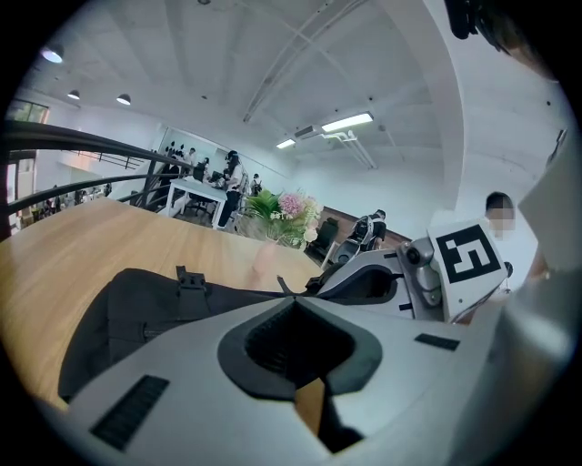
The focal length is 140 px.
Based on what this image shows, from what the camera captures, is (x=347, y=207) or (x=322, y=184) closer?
(x=347, y=207)

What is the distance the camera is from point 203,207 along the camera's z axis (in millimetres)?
3050

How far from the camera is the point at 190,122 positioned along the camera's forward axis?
342.9 cm

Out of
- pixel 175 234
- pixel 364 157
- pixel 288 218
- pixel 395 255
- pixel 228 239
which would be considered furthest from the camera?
pixel 364 157

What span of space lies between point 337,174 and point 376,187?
4.463ft

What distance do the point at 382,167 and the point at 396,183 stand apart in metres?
0.610

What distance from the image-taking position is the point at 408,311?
9.8 cm

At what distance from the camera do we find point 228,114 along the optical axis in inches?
152.93

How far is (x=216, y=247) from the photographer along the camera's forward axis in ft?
1.639

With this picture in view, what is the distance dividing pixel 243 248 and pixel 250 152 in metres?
5.520

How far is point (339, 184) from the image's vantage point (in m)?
3.741

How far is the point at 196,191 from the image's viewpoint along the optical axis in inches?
62.36

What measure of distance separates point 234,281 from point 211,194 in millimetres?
1857

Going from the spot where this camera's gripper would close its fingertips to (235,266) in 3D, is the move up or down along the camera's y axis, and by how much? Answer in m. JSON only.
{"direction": "down", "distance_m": 0.066}

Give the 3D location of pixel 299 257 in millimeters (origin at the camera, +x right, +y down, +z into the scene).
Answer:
(47, 154, 804)

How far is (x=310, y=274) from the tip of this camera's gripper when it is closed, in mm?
561

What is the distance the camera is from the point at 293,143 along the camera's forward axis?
391.5cm

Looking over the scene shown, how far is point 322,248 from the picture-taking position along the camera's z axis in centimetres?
356.0

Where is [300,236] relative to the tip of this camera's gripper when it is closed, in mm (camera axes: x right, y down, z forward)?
(16, -40, 263)

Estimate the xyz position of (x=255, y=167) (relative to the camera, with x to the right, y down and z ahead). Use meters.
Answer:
(-1.472, -2.589, 5.133)

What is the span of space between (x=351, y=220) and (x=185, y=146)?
619.7 cm

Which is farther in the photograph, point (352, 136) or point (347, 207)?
point (347, 207)

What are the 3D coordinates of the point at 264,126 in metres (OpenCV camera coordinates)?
(-1.029, -3.911, 4.366)

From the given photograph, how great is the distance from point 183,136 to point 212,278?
6.213m

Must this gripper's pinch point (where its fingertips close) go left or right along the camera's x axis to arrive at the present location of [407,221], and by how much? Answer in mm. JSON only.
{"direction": "right", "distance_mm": 2236}

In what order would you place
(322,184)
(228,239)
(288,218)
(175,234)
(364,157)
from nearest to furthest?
(288,218) < (175,234) < (228,239) < (364,157) < (322,184)

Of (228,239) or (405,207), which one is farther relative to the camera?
(405,207)
